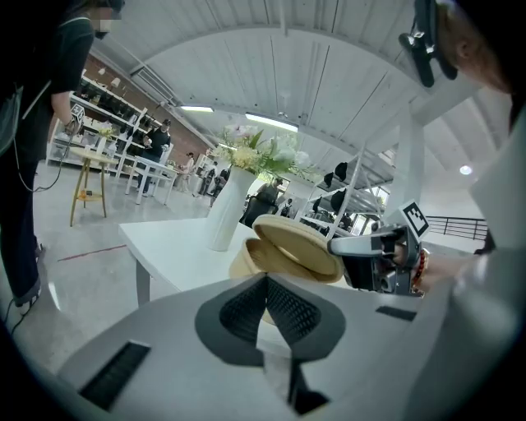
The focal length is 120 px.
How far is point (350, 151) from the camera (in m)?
2.26
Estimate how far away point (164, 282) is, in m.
0.16
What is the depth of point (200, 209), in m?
3.37
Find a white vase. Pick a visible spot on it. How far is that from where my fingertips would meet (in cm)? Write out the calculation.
Where the fingertips would meet: at (271, 267), depth ≈ 11.0 cm
White vase: at (225, 214), depth ≈ 31.5 cm
Forward = object depth - fingertip depth = 31.5 - 11.0 = 20.5 cm
Right of the fingertips ≈ -10.7 cm
Down from the fingertips ≈ -4.5 cm
Total distance = √(forward² + right² + down²) = √(20.5² + (-10.7)² + (-4.5)²) = 23.6 cm
